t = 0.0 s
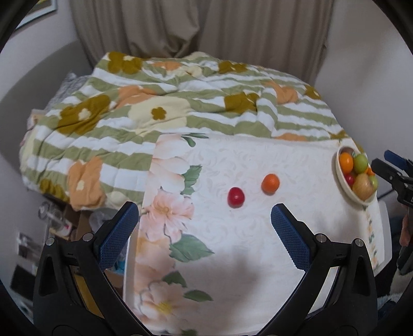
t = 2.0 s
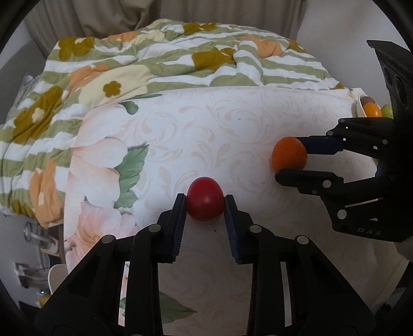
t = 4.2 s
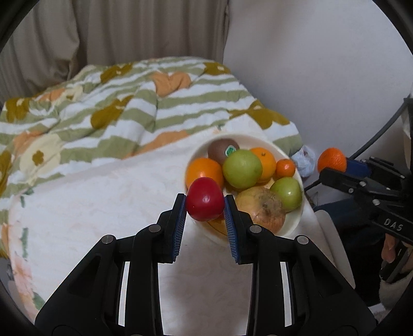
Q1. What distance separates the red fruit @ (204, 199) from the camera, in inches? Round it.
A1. 4 inches

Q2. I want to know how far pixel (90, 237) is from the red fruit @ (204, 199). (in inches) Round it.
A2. 8 inches

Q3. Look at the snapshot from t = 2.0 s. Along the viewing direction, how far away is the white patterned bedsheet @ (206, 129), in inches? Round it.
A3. 7 inches

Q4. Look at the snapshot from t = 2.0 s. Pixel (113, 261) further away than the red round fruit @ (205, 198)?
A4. no

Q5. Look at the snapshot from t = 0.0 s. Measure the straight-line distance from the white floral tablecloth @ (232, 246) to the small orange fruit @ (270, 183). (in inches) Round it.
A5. 5 inches

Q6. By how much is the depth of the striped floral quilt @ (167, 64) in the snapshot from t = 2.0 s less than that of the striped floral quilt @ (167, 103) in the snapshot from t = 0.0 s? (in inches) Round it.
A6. 7 inches

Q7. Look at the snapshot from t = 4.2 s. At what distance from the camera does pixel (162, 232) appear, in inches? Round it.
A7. 3 inches

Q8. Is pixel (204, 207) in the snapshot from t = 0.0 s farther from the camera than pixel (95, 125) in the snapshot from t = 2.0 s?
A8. yes

